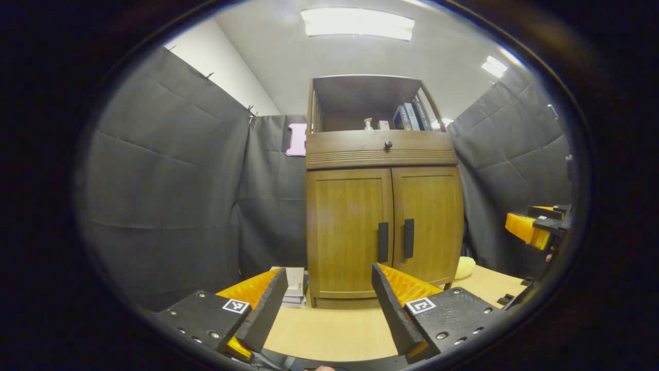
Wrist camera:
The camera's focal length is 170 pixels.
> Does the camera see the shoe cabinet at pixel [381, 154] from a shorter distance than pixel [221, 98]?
yes
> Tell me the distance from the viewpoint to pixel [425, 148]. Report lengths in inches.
18.9 in.
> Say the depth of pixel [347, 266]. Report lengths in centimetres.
47.9 cm from the camera.
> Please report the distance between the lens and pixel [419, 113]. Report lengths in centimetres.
It's roughly 66.0 cm from the lens.
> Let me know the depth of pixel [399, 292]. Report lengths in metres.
It's about 0.091 m away.
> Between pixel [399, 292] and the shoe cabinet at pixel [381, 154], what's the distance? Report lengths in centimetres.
It's about 48.0 cm.
